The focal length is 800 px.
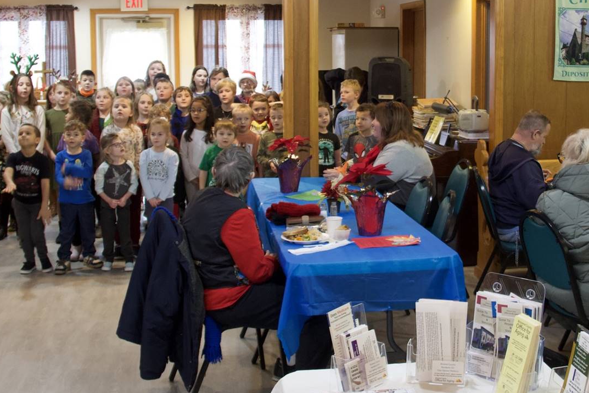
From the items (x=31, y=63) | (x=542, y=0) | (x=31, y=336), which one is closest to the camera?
(x=31, y=336)

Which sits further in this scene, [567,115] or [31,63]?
[31,63]

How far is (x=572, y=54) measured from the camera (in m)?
5.78

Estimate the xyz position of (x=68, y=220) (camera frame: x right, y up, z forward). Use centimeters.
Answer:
(-160, -17, 594)

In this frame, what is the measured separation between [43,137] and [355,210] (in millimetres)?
4230

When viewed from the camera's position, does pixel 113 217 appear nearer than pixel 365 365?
No

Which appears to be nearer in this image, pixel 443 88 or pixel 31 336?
pixel 31 336

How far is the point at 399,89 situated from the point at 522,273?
10.8 feet

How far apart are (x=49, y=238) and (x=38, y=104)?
4.21 feet

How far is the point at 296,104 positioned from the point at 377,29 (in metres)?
6.12

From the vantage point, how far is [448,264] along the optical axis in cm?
332

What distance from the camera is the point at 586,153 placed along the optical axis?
3471mm

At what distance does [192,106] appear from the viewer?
6309mm

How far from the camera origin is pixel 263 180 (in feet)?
18.1

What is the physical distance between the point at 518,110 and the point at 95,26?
944 cm

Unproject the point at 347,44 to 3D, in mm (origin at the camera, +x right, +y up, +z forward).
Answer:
(764, 2176, 11418)

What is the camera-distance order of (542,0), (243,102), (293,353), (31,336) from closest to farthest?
1. (293,353)
2. (31,336)
3. (542,0)
4. (243,102)

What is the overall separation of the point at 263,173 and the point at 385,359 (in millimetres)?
3902

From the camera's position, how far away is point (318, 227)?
395 centimetres

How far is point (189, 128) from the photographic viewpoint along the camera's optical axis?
21.1ft

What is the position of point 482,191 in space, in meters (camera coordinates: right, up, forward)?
(1.11, 0.03, 4.65)

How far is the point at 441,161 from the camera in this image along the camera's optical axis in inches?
242

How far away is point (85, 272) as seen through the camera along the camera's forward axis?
19.7ft
